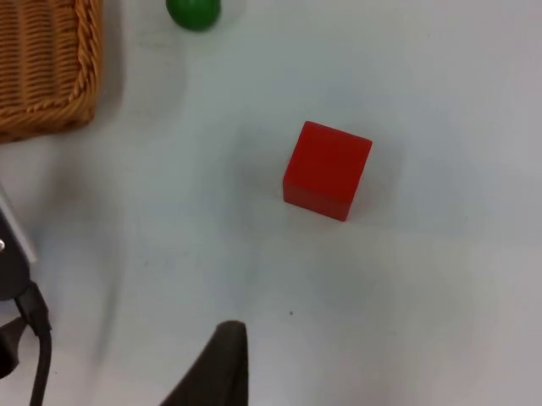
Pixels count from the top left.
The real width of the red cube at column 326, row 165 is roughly 0.048 metres.
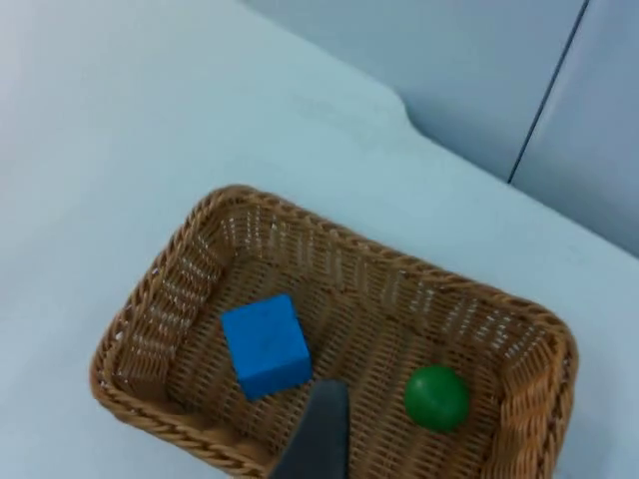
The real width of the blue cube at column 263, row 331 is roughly 0.049 metres.
